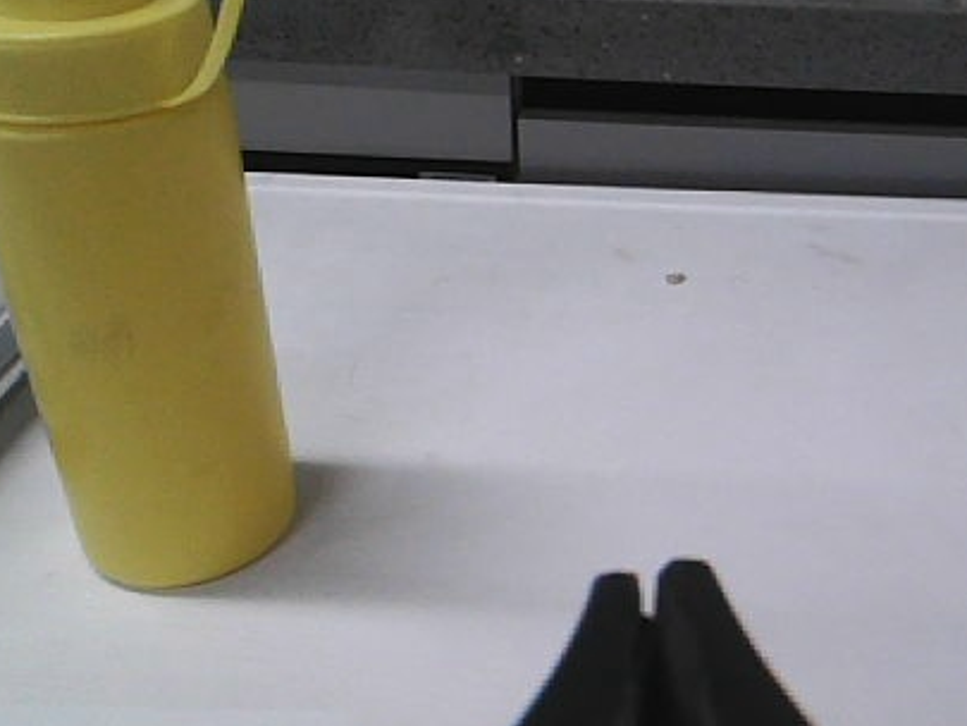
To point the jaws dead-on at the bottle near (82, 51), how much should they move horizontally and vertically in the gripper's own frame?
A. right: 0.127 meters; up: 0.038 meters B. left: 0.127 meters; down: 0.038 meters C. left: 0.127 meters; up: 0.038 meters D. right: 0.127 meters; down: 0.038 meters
C.

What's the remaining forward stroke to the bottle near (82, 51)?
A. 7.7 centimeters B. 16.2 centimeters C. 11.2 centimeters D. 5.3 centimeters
B.

